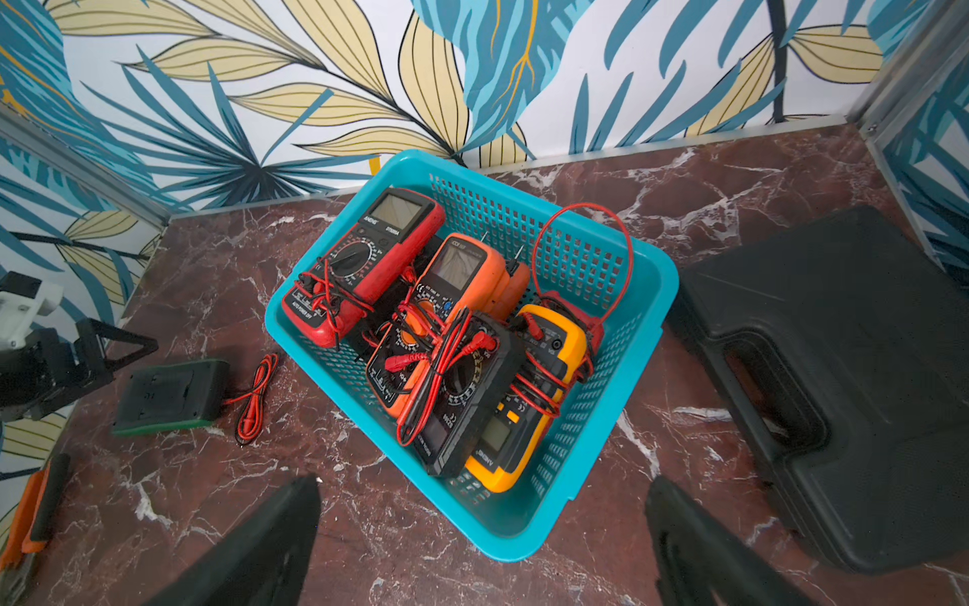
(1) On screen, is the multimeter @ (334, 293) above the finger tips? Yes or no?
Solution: Yes.
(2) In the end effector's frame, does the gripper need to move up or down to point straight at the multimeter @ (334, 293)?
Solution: Move down.
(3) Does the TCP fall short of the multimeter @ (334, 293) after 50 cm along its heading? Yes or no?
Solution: No.
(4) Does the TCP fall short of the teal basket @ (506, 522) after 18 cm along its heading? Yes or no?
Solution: No.
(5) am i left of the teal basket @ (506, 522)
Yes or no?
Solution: Yes.
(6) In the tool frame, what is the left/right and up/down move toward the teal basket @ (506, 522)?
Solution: Shift 0.9 in right and 6.7 in down.
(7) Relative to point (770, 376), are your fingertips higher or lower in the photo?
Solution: The fingertips are lower in the photo.
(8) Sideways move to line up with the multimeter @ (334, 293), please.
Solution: Maybe 5.4 in left.
